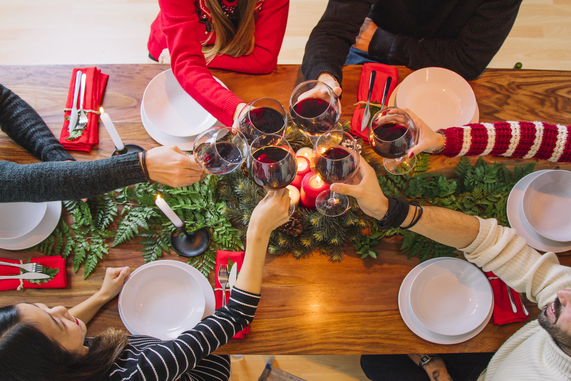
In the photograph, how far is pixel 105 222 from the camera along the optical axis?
1170 millimetres

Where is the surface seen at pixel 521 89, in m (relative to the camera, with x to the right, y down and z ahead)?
(0.97, -0.42, 1.35)

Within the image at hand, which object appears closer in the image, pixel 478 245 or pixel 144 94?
pixel 478 245

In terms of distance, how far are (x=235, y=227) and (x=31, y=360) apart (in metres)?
0.67

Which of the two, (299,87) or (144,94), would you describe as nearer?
(299,87)

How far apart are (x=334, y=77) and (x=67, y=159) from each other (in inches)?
41.6

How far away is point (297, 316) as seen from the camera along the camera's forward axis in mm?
1088

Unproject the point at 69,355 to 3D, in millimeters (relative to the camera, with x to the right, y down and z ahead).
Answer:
(-640, 489, 973)

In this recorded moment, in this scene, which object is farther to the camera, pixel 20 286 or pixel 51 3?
pixel 51 3

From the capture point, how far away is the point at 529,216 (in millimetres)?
1148

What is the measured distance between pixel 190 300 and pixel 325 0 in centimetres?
278

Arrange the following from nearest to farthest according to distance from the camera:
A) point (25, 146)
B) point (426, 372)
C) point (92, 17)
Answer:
point (25, 146), point (426, 372), point (92, 17)

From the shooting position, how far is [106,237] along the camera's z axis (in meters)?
1.17

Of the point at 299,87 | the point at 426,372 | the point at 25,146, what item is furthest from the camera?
the point at 426,372

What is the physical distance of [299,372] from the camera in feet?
6.41

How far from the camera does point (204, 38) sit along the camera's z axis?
155 centimetres

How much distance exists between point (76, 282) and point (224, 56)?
1043 mm

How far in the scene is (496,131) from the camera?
118cm

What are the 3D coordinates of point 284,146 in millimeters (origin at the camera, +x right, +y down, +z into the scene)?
(-3, -125, 921)

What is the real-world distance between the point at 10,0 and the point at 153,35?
86.0 inches

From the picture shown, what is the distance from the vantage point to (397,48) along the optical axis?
1493 millimetres

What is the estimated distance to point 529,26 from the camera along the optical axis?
2777 mm

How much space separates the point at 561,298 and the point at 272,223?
909 millimetres
